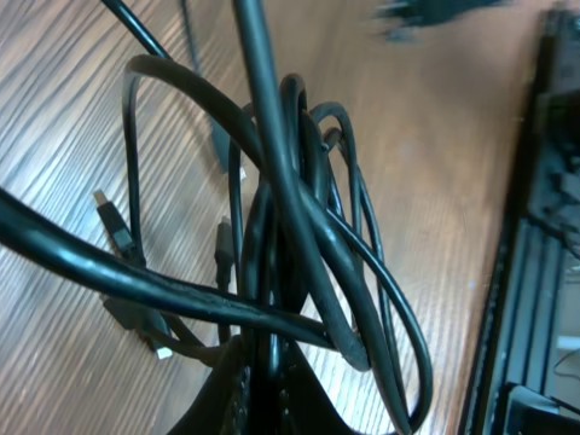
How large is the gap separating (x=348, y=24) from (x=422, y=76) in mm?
76

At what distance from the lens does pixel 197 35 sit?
0.834 feet

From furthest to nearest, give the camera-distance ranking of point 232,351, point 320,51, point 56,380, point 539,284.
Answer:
point 539,284 → point 320,51 → point 56,380 → point 232,351

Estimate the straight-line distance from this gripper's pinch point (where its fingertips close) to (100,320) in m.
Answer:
0.144

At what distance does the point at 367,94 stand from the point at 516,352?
0.728ft

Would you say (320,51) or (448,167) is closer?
(320,51)

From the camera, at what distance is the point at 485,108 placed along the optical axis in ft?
1.177

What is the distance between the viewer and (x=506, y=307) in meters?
0.303

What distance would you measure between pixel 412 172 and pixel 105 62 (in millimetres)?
228

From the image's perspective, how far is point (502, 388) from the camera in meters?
0.286

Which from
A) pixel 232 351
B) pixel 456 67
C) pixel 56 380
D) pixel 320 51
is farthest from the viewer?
pixel 456 67

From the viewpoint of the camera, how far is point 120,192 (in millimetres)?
218

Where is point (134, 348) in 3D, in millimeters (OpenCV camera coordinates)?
(-84, 71, 207)

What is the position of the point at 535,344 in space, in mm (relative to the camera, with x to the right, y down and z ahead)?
(187, 97, 306)

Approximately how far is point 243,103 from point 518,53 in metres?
0.301

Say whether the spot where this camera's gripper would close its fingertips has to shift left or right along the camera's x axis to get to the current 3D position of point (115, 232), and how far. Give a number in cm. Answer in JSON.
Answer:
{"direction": "left", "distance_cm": 8.9}

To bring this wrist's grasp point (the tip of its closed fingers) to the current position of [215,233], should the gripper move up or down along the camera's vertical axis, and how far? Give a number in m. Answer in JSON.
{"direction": "up", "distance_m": 0.024}

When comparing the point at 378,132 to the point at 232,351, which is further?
the point at 378,132

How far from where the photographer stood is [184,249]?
22.7cm

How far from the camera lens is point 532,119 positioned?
1.195 feet

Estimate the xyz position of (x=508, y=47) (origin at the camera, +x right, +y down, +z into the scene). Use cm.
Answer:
(21.1, -16.5, 38.9)

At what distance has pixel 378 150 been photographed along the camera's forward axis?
11.82 inches

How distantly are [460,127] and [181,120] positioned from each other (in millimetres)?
236

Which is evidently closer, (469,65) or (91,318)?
(91,318)

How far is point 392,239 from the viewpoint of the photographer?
29.1cm

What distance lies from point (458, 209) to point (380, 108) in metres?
0.104

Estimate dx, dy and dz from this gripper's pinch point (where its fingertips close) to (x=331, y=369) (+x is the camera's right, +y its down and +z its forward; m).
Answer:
(0.032, 0.063, 0.157)
